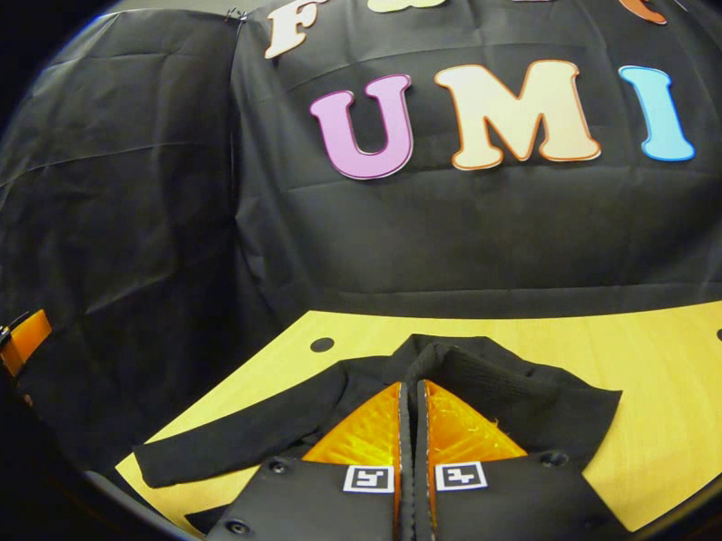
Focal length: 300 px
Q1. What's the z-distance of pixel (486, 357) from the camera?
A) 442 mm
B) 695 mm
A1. A

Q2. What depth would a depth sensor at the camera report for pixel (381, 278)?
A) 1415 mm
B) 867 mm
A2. B

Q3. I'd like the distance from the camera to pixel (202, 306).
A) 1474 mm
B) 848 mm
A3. B

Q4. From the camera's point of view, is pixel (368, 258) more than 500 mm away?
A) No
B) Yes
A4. B

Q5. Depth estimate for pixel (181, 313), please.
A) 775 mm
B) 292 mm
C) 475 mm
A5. A

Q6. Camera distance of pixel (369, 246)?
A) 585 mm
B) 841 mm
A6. B

